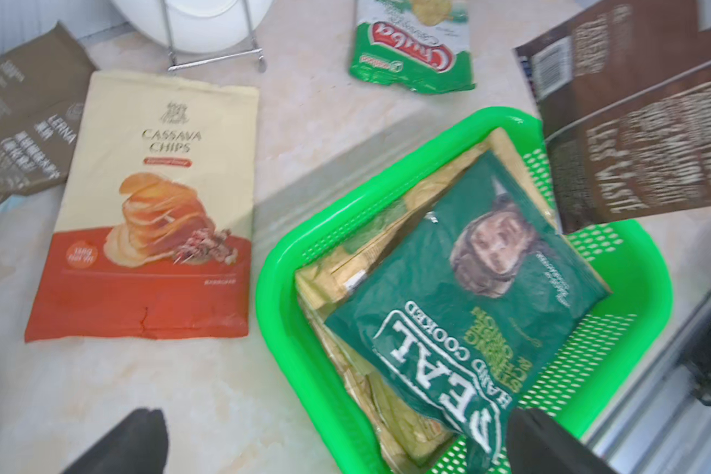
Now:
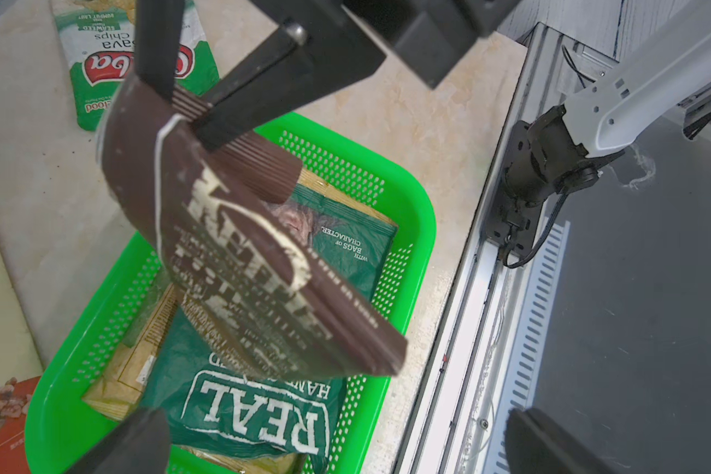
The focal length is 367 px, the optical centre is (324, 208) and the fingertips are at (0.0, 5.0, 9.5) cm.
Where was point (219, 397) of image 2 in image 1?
[409, 342]
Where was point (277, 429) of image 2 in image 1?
[458, 404]
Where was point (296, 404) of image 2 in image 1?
[477, 393]
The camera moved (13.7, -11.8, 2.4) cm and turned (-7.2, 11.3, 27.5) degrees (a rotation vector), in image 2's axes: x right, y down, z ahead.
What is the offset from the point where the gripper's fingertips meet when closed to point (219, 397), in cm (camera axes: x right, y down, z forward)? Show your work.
Same point in image 1: (409, 342)
Lens distortion: small
Without the rotation = (409, 342) rotated by (7.2, -11.3, -27.5) degrees = (374, 256)
Disparity in x = 374 - 219 = 155 px
Pixels from centre = 374 - 324 = 50 px
Depth = (focal length * move right - pixels from centre * move ahead) / disparity = (367 * 13.7 - 50 * 2.4) / 155 = (5027.9 - 120) / 155 = 4907.9 / 155 = 31.7 cm
Right of the camera ≈ -9.1 cm
Down from the camera ≈ 15.2 cm
From the fingertips = (right, down, depth) - fingertips = (-9.1, 15.2, 31.7) - (0.0, 5.0, 9.5) = (-9.1, 10.2, 22.2) cm
Is that point where the fingertips would close? no
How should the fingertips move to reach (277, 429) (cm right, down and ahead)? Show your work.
Same point in image 1: (458, 404)
Lens distortion: small
Without the rotation = (458, 404) rotated by (7.2, -11.3, -27.5) degrees = (435, 282)
Disparity in x = 435 - 277 = 158 px
Pixels from centre = 435 - 324 = 111 px
Depth = (focal length * move right - pixels from centre * move ahead) / disparity = (367 * 13.7 - 111 * 2.4) / 158 = (5027.9 - 266.4) / 158 = 4761.5 / 158 = 30.1 cm
Right of the camera ≈ -3.9 cm
Down from the camera ≈ 16.9 cm
From the fingertips = (right, down, depth) - fingertips = (-3.9, 16.9, 30.1) - (0.0, 5.0, 9.5) = (-3.9, 11.9, 20.6) cm
Is that point where the fingertips would close? no
